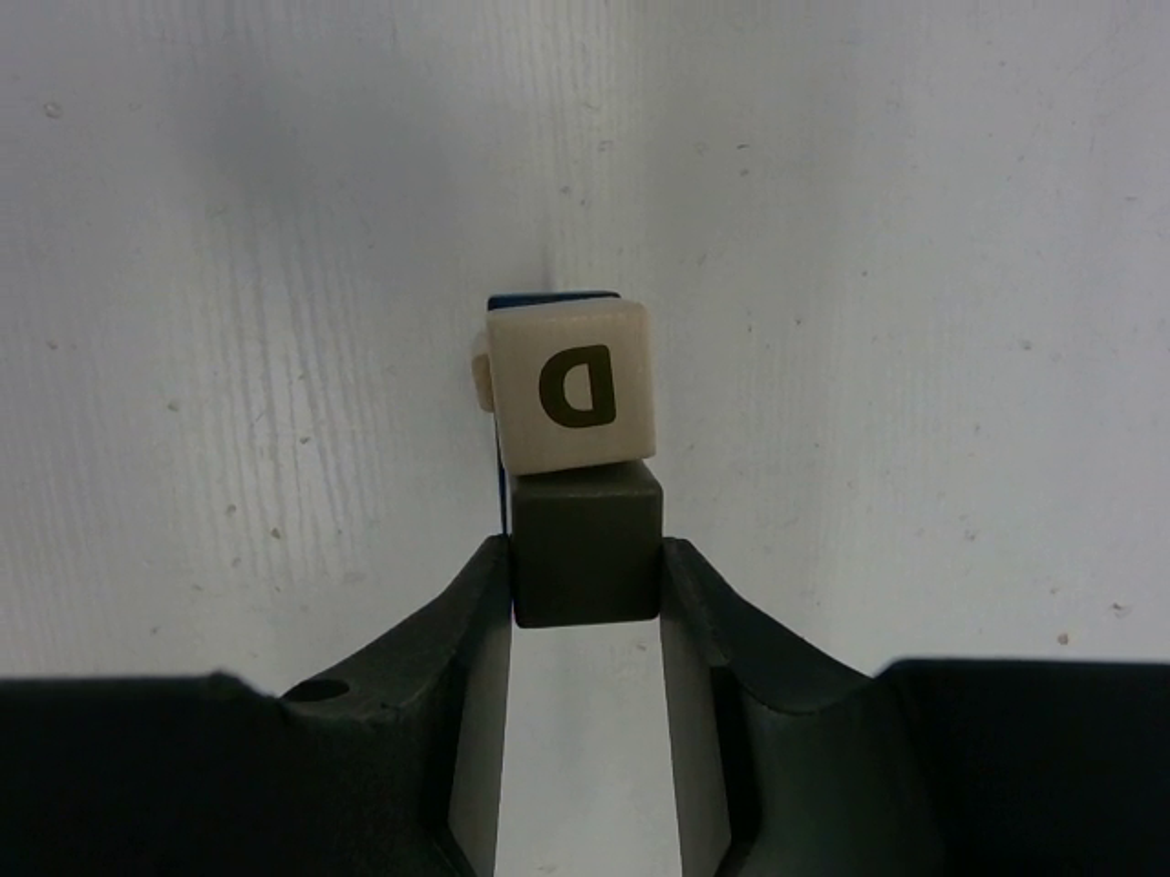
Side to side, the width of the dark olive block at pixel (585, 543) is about 2.8 cm.
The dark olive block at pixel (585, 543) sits 13.4 cm from the camera.
